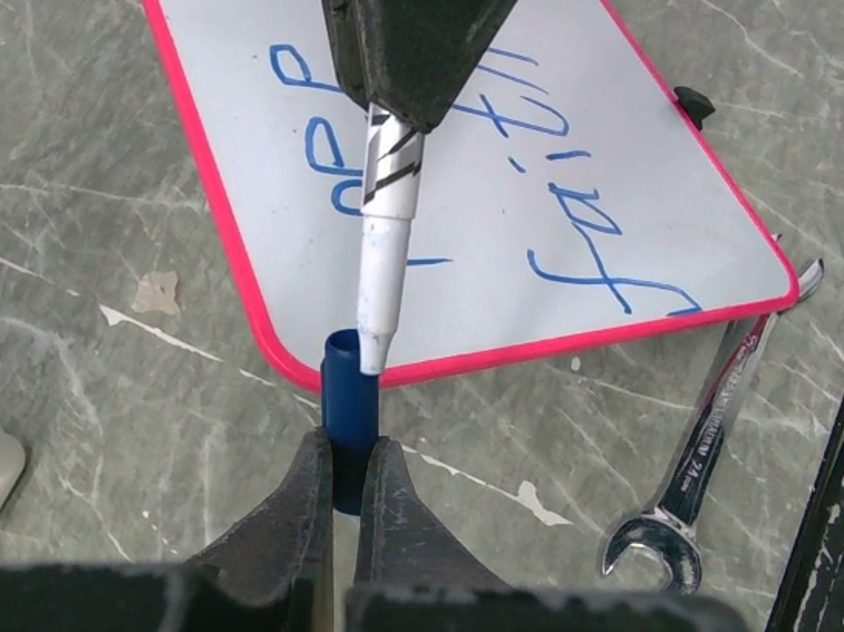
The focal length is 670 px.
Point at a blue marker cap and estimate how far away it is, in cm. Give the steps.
Pixel: (348, 387)
Edges: (322, 422), (377, 422)
Span in the image = 377 - 322 = 55 px
Real span ≈ 1.1 cm
Distance = focal length * real span / span in the image = 670 * 1.1 / 55 = 13.4 cm
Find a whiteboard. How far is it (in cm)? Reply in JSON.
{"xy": [594, 243], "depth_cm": 30.1}
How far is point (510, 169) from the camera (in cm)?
30.4
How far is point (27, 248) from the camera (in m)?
0.47
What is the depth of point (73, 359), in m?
0.43
